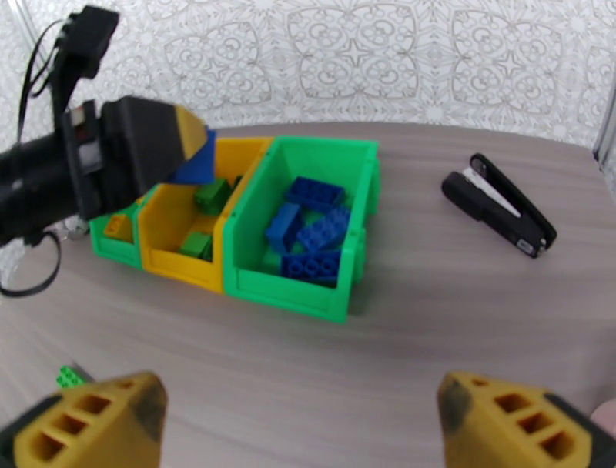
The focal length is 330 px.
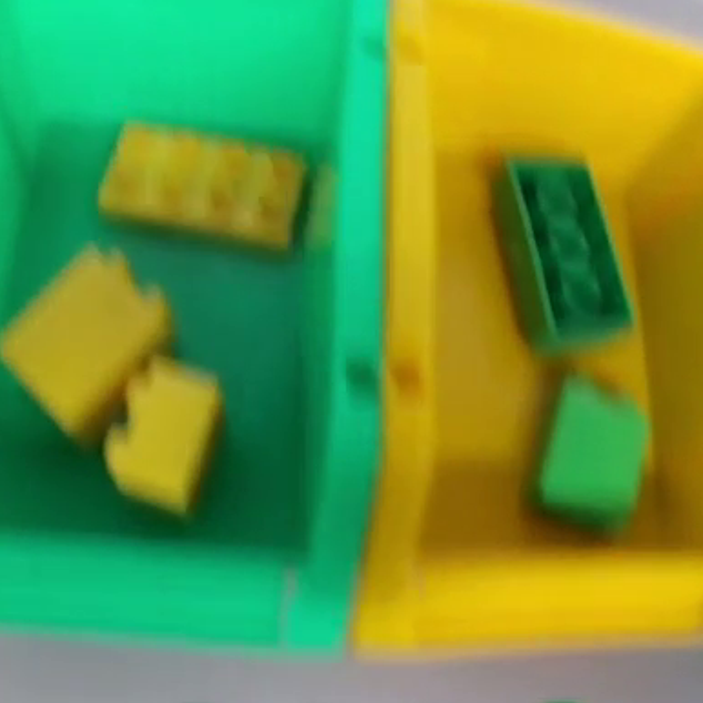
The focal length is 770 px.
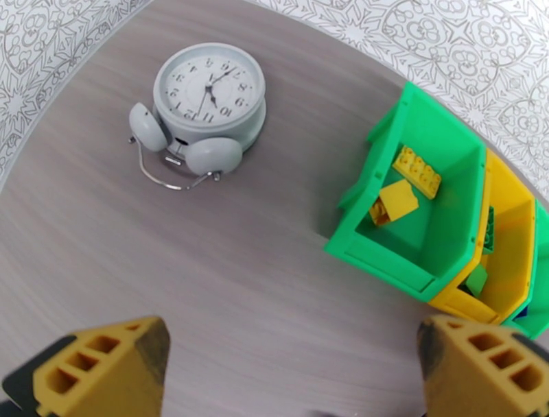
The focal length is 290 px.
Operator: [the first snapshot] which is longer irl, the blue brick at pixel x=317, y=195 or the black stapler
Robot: The black stapler
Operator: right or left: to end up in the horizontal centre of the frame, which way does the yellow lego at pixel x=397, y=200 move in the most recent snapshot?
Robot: Left
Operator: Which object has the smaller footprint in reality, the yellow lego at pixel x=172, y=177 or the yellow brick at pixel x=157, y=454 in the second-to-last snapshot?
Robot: The yellow brick
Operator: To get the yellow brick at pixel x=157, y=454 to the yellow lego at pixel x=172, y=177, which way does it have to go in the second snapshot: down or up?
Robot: Up
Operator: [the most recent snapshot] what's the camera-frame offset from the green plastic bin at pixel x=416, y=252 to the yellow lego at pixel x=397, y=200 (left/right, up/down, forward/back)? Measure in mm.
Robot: Left: 35mm, up: 57mm, back: 25mm
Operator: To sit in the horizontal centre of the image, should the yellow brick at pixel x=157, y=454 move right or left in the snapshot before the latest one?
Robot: Right
